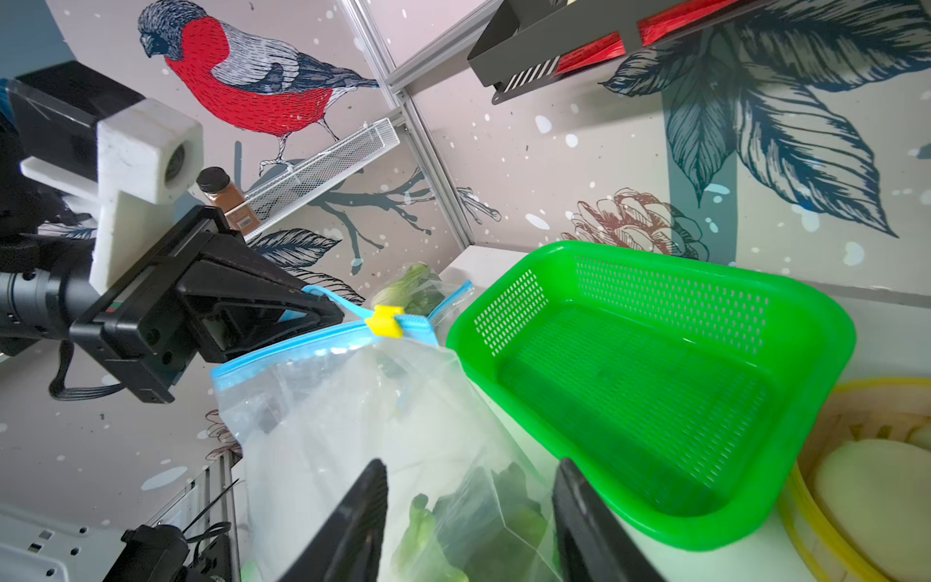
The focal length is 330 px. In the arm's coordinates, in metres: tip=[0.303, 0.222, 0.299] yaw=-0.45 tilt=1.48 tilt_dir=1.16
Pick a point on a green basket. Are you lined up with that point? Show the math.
Green basket: pixel (667, 366)
Where the gripper would land, going straight down: below the image
Error right in the image ≈ 0.152 m
Error up in the image ≈ 0.242 m
Image right, in the arm's axes = (cos(yaw), sin(yaw)) = (cos(-0.45), sin(-0.45)) = (0.900, -0.435)
Image up, in the arm's axes = (-sin(yaw), cos(yaw)) = (0.435, 0.900)
Move = error right × image right + error up × image up = 0.152 × (0.900, -0.435) + 0.242 × (0.435, 0.900) = (0.242, 0.152) m
New position = tip + move = (0.303, 0.222) + (0.242, 0.152) = (0.545, 0.374) m
Distance to move = √(0.242² + 0.152²) = 0.286 m
Lined up (within 0.02 m)? 0.286 ≥ 0.02, so no
